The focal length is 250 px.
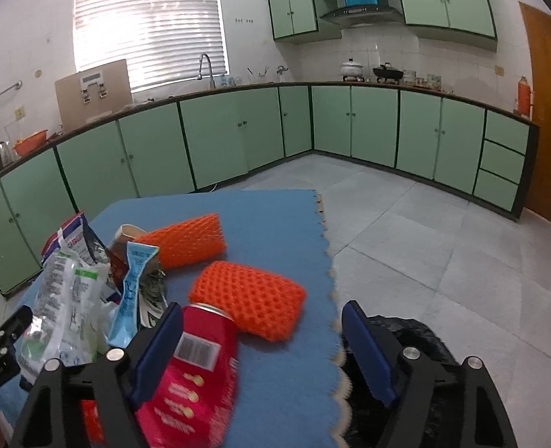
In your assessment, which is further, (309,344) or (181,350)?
(309,344)

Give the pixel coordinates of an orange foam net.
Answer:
(250, 297)

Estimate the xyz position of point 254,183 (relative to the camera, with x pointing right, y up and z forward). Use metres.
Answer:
(-0.168, 0.324, 1.954)

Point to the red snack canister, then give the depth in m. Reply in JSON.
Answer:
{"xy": [190, 389], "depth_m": 0.159}

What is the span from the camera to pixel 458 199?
1.51 metres

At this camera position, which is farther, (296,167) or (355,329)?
(296,167)

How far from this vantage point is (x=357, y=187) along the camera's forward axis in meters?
1.76

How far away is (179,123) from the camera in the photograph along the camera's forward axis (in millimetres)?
1494

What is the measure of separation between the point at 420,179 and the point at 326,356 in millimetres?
2036

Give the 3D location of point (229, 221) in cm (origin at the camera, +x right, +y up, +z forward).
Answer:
(-8.2, 0.6, 42.8)

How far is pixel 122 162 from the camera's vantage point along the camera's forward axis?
4.300ft

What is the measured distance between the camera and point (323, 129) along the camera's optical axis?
2332mm

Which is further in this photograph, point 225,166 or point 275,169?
point 275,169

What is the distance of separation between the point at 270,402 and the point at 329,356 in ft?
0.23

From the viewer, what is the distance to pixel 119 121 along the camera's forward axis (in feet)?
3.94

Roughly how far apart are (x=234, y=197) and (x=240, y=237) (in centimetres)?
15.8

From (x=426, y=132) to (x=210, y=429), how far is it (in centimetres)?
209.5

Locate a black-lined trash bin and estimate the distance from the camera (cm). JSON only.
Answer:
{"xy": [413, 366], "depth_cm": 6.0}

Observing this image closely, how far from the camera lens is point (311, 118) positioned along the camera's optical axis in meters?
2.37

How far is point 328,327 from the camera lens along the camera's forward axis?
22.4 centimetres
